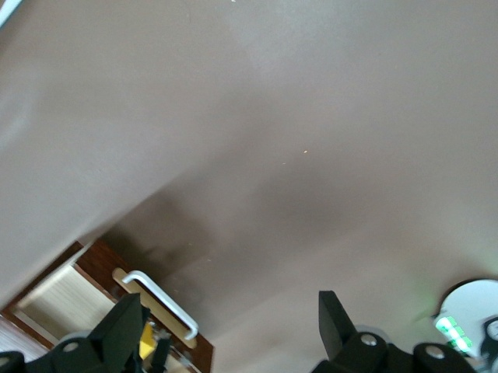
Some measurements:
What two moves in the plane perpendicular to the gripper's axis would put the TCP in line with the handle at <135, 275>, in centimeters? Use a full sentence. The in-plane displacement from the gripper axis to the handle at <135, 275> amounts to 18.0 cm to the left and 12.7 cm down.
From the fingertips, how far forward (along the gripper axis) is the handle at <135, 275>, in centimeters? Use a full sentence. To be level with the handle at <135, 275>, the gripper must still advance 33.0 cm.
